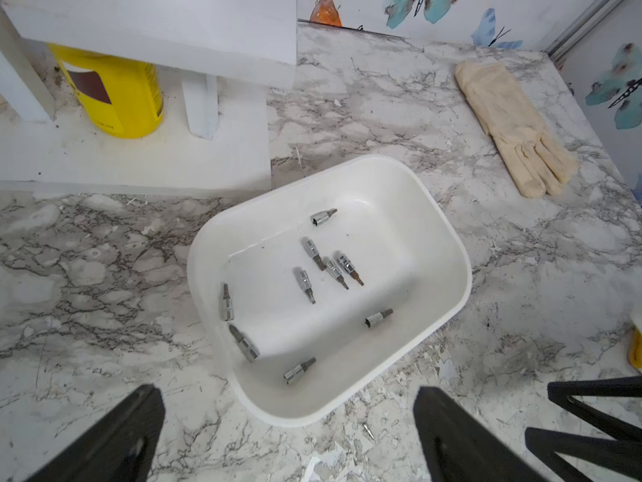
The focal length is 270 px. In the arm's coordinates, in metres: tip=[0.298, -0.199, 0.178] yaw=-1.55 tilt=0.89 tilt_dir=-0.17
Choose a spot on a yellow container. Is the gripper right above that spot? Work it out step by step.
Yellow container: pixel (113, 84)
Spot straight below the gripper: (246, 380)
Error right in the picture ≈ -0.127 m
Error up in the picture ≈ 0.208 m
Picture right, in the arm's axes = (cos(yaw), sin(yaw)) = (cos(-1.55), sin(-1.55)) = (0.021, -1.000)
Picture up, in the arm's axes = (-sin(yaw), cos(yaw)) = (1.000, 0.021)
Move = error right * picture right + error up * picture up = -0.127 * (0.021, -1.000) + 0.208 * (1.000, 0.021) = (0.205, 0.131) m
Target = tip + move = (0.298, -0.199) + (0.205, 0.131) = (0.503, -0.068) m
Distance to move = sqrt(0.205^2 + 0.131^2) = 0.243 m
Lined up (within 0.02 m)? 0.243 >= 0.02, so no
